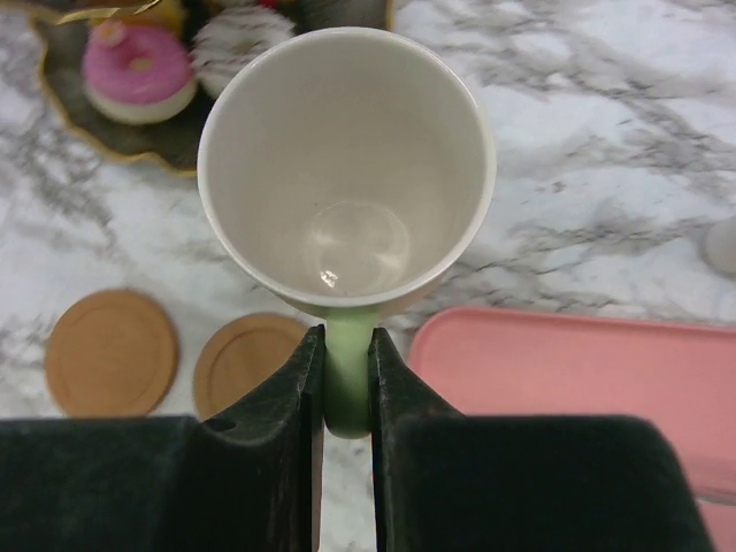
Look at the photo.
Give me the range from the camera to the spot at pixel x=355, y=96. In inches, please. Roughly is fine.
6 in
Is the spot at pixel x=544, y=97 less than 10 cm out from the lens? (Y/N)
N
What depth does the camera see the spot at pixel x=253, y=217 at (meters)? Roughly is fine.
0.14 m
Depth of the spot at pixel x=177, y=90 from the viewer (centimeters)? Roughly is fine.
29 cm
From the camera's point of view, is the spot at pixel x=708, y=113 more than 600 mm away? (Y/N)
N
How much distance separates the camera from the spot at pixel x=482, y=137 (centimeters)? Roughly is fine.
12 cm
